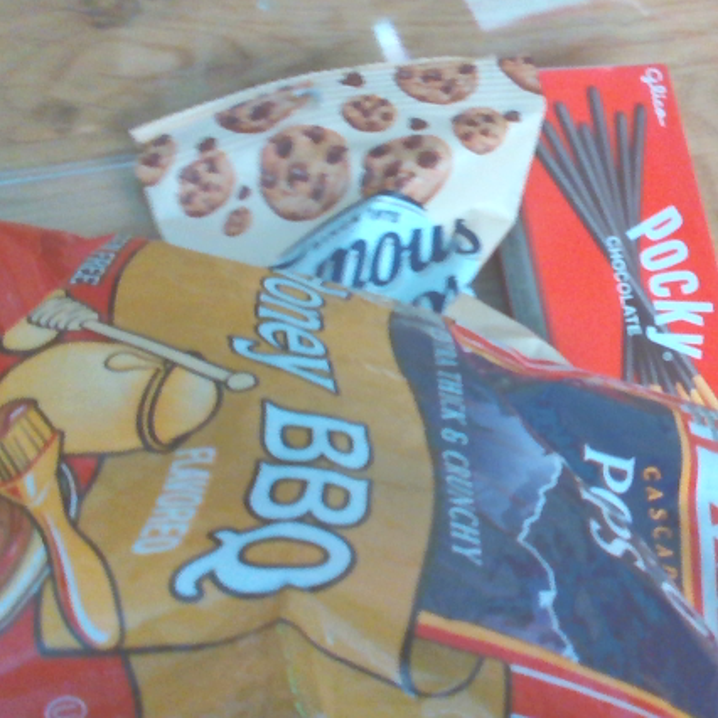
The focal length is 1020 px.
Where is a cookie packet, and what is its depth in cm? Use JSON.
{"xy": [312, 145], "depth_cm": 30.6}
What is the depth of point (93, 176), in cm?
31.9
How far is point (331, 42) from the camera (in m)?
0.352
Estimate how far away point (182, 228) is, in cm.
29.7
